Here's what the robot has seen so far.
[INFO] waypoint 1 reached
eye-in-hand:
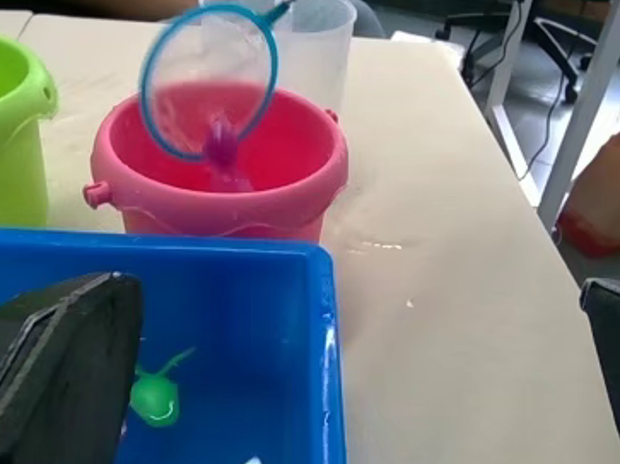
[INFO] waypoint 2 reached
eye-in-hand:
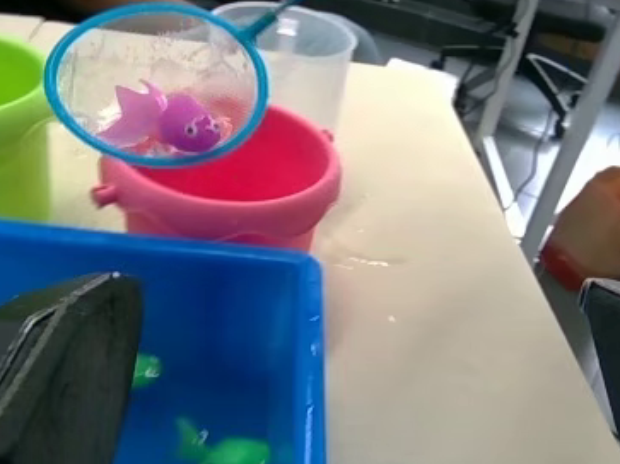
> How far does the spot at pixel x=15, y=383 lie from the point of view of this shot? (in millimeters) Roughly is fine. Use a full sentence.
From the viewpoint of this photo, the spot at pixel x=15, y=383 is 64 millimetres away.
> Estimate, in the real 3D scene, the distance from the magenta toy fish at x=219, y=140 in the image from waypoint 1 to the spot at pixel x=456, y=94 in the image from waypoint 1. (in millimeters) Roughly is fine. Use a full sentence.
The straight-line distance between the magenta toy fish at x=219, y=140 in the image from waypoint 1 and the spot at pixel x=456, y=94 in the image from waypoint 1 is 300 millimetres.
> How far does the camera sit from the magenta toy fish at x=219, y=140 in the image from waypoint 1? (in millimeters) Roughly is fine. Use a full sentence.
The distance between the lens and the magenta toy fish at x=219, y=140 in the image from waypoint 1 is 296 millimetres.
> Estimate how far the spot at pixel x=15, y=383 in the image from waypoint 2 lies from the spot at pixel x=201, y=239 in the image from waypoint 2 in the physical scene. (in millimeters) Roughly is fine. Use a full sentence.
distance from the spot at pixel x=201, y=239 in the image from waypoint 2 to the spot at pixel x=15, y=383 in the image from waypoint 2 is roughly 209 millimetres
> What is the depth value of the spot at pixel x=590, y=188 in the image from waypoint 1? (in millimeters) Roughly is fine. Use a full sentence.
The camera is separated from the spot at pixel x=590, y=188 in the image from waypoint 1 by 1494 millimetres.
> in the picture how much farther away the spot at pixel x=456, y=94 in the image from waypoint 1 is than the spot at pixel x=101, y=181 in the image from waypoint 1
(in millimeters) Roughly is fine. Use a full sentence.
The additional distance from the camera to the spot at pixel x=456, y=94 in the image from waypoint 1, beyond the spot at pixel x=101, y=181 in the image from waypoint 1, is 271 millimetres.
